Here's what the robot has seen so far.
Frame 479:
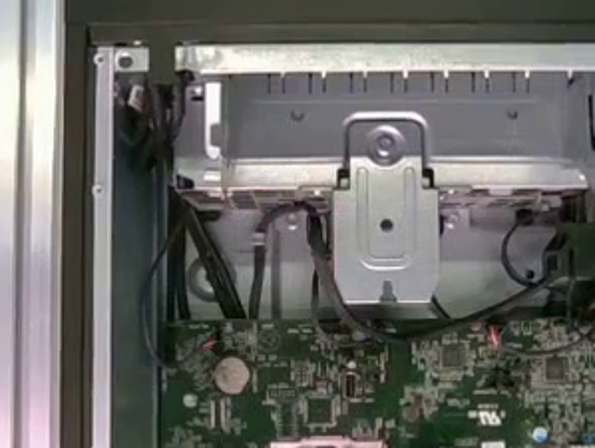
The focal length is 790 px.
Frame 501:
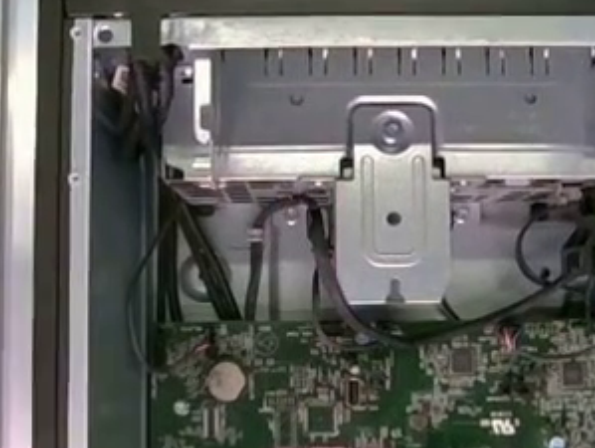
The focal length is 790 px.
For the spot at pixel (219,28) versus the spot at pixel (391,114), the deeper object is the spot at pixel (391,114).
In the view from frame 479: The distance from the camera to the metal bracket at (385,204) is 36 centimetres.
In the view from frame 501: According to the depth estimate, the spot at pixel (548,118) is 34 centimetres from the camera.
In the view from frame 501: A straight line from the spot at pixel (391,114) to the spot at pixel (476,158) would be 4 centimetres long.
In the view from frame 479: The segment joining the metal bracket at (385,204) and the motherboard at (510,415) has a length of 16 centimetres.
